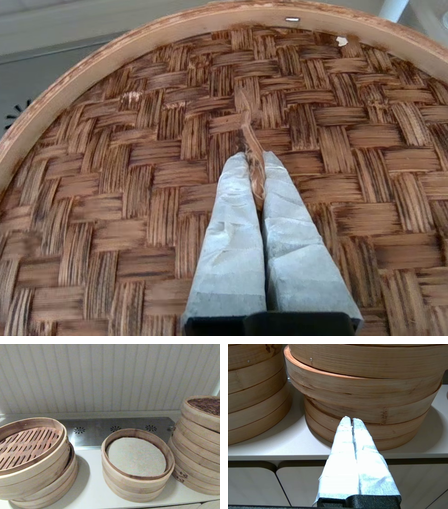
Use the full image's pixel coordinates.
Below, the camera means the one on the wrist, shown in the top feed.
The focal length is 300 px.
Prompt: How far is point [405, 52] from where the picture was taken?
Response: 0.157 meters

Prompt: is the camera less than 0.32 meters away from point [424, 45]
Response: yes

